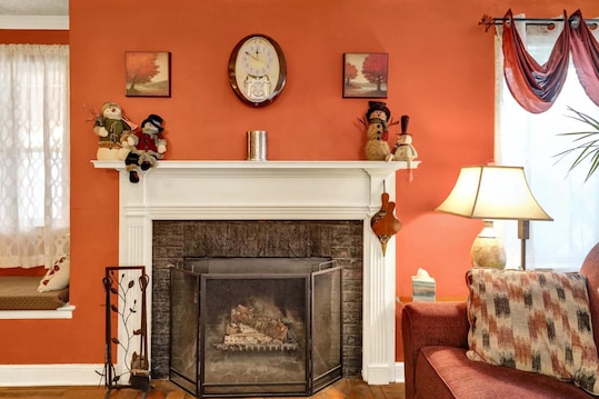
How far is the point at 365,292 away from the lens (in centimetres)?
252

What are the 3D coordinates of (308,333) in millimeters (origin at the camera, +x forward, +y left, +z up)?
(2301, -48, -769)

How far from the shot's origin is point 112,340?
2.37 meters

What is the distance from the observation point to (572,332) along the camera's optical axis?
5.52 feet

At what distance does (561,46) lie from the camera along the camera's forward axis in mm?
2469

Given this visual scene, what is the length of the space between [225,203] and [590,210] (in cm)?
230

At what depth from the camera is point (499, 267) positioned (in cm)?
223

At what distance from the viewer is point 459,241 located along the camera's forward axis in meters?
2.62

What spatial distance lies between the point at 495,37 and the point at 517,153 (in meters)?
0.75

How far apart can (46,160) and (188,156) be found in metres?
1.19

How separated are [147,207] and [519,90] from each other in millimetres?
2395

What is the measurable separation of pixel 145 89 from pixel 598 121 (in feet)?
9.40

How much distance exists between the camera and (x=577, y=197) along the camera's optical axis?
2.61 metres

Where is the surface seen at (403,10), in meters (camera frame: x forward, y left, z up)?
(2.53, -0.66, 1.19)

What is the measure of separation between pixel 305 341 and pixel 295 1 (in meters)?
2.08

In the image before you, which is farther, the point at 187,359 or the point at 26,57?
the point at 26,57

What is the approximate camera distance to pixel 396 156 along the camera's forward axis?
2469 mm

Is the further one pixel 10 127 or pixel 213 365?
pixel 10 127

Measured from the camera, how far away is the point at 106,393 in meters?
2.30

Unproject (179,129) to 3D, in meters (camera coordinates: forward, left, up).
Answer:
(2.47, 0.76, 0.44)
